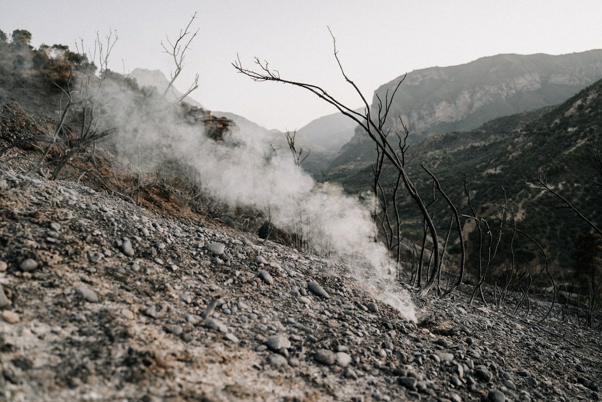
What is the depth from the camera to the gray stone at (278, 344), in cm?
210.2
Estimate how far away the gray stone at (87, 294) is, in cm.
192.7
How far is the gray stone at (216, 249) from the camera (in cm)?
331.8
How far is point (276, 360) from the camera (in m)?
1.938
